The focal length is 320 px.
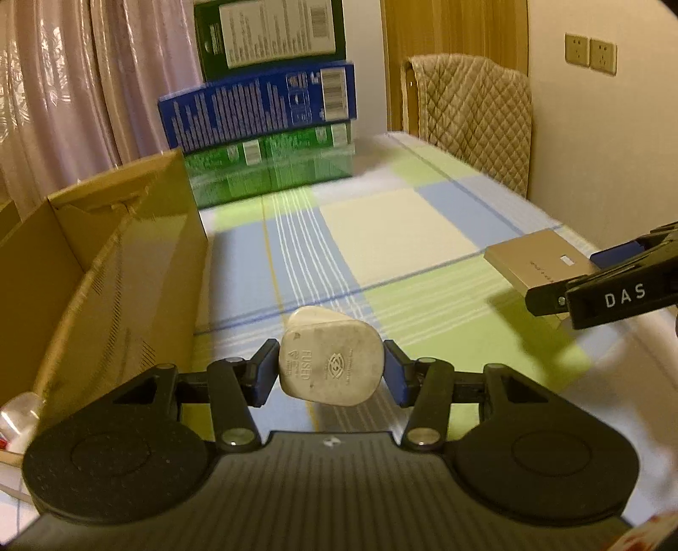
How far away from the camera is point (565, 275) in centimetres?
18.9

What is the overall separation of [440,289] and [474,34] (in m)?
0.726

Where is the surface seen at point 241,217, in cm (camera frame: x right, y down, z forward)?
(-12.5, -7.1, 42.6)

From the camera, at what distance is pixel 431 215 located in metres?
0.386

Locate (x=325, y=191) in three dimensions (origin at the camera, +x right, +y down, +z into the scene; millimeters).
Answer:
(-9, -115, 464)

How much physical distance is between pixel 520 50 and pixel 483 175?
0.575 m

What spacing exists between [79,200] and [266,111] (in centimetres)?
27.9

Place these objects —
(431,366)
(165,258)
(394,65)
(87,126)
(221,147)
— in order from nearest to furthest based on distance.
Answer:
(431,366) < (165,258) < (221,147) < (394,65) < (87,126)

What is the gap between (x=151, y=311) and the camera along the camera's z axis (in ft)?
0.606

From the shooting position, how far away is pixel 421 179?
472mm

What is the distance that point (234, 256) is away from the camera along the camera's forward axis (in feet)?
1.165

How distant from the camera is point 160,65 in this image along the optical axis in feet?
3.328

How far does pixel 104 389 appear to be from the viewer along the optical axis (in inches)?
4.32

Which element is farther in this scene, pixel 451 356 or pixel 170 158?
pixel 170 158

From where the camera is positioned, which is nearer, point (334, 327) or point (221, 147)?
point (334, 327)

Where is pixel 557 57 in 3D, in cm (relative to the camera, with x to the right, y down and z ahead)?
(62.7, -58.7, 55.5)

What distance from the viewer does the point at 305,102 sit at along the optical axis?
0.400 metres

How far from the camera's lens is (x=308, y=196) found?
45.5cm

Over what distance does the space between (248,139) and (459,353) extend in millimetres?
380

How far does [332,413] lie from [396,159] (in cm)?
47.4

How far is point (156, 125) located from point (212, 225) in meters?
1.097

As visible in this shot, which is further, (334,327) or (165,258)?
(165,258)

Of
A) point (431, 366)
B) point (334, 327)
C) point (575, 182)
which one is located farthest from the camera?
point (575, 182)
